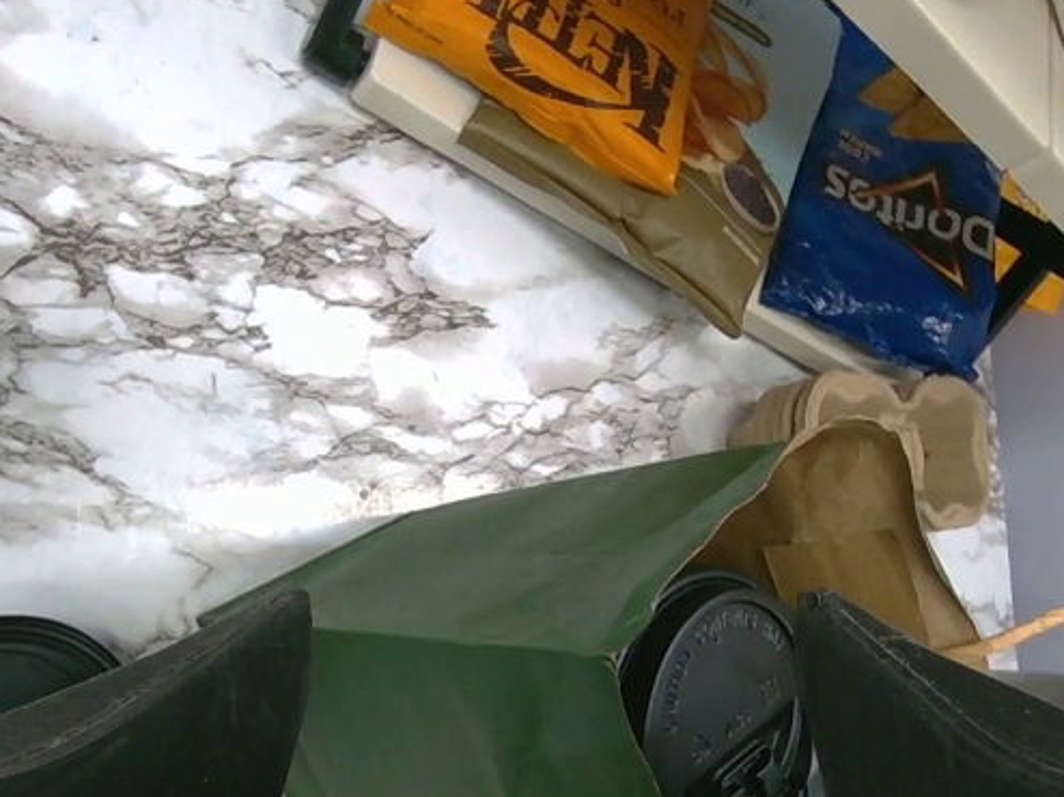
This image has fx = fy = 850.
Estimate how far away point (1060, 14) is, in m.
0.38
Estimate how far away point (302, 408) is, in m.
0.39
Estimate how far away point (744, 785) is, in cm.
21.6
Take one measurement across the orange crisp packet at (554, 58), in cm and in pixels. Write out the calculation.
Actual span ≈ 17.5 cm
Endpoints: (364, 23), (692, 84)
Span in the image = √((692 - 364)² + (84 - 23)²) = 334 px
